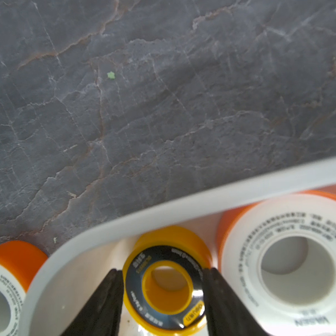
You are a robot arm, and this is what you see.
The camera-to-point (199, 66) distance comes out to 113mm.
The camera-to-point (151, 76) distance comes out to 118mm.
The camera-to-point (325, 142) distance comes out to 107mm.
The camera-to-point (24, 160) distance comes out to 134mm.
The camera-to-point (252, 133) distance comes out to 112mm.
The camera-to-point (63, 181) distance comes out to 131mm.
